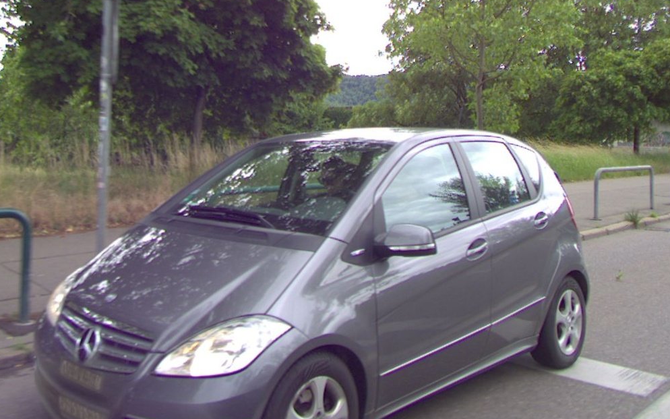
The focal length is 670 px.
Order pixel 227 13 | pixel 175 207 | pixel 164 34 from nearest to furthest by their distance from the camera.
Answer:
pixel 175 207, pixel 164 34, pixel 227 13

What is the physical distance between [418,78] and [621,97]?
9905mm

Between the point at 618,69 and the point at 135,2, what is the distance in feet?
78.6

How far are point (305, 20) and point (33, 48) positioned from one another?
14.3 feet

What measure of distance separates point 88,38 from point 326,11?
4.23 metres

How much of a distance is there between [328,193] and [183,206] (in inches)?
46.9

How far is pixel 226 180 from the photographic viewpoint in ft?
14.3

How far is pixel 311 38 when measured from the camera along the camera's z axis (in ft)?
40.7

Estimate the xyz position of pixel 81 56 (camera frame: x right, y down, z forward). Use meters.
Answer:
(-3.64, -2.10, 9.07)

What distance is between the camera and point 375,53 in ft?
125

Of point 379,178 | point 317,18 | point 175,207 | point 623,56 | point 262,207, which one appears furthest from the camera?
point 623,56

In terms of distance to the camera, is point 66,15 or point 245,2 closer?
point 66,15

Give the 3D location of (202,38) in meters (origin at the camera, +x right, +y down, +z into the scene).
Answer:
(-2.02, -2.50, 9.89)

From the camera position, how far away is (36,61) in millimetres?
9174

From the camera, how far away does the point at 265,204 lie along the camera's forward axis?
4870 mm

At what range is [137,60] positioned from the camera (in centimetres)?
949

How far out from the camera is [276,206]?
4.86 metres

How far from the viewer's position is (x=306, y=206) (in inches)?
202

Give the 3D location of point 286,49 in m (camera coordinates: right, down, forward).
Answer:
(-0.85, -2.71, 11.68)

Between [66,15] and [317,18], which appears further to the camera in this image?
[317,18]

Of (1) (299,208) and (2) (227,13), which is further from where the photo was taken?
(2) (227,13)

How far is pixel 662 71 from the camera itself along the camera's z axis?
27826 mm

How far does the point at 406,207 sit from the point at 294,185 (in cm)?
111
